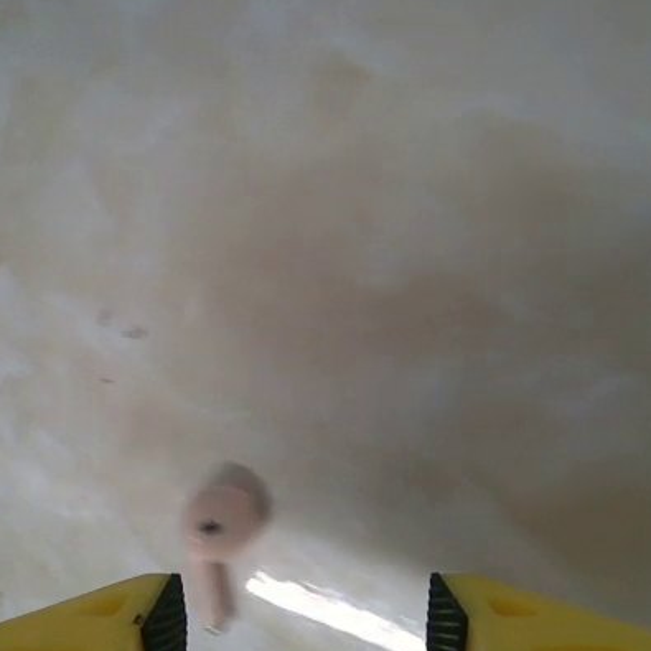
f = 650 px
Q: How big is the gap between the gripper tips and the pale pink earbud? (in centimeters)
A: Approx. 5 centimeters
